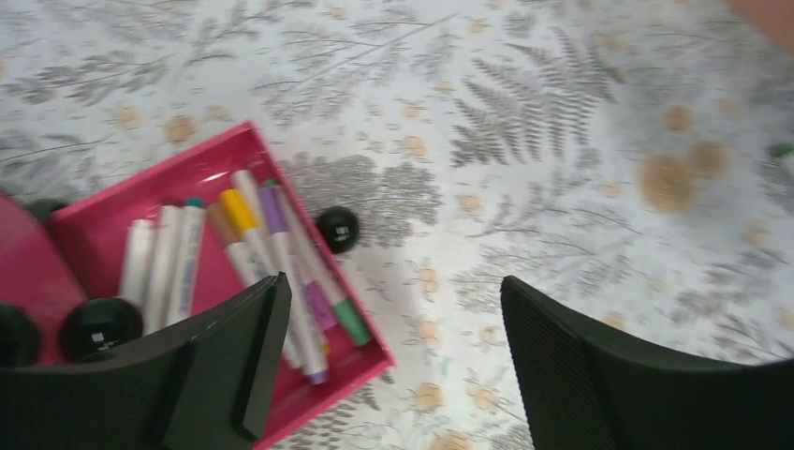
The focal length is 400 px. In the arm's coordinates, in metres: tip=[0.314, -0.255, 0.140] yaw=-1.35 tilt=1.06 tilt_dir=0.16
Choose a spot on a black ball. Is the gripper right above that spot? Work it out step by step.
Black ball: at (337, 220)
Spot straight below the gripper: (376, 291)
Offset right in the picture ≈ -0.026 m
Offset up in the picture ≈ 0.042 m
Picture right, in the arm's axes = (cos(yaw), sin(yaw)) = (cos(-1.35), sin(-1.35)) = (0.219, -0.976)
Picture up, in the arm's axes = (-sin(yaw), cos(yaw)) = (0.976, 0.219)
Move = offset right × picture right + offset up × picture up = -0.026 × (0.219, -0.976) + 0.042 × (0.976, 0.219) = (0.035, 0.035) m
New position = tip + move = (0.314, -0.255) + (0.035, 0.035) = (0.349, -0.220) m
Distance to move = √(0.035² + 0.035²) = 0.049 m
Lined up (within 0.02 m)? 0.049 ≥ 0.02, so no
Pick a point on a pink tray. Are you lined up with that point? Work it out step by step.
Pink tray: at (89, 227)
Spot straight below the gripper: (376, 291)
Offset right in the picture ≈ -0.177 m
Offset up in the picture ≈ 0.038 m
Picture right, in the arm's axes = (cos(yaw), sin(yaw)) = (cos(-1.35), sin(-1.35)) = (0.219, -0.976)
Picture up, in the arm's axes = (-sin(yaw), cos(yaw)) = (0.976, 0.219)
Move = offset right × picture right + offset up × picture up = -0.177 × (0.219, -0.976) + 0.038 × (0.976, 0.219) = (-0.002, 0.181) m
New position = tip + move = (0.314, -0.255) + (-0.002, 0.181) = (0.312, -0.074) m
Distance to move = √((-0.002)² + 0.181²) = 0.181 m
Lined up (within 0.02 m)? 0.181 ≥ 0.02, so no
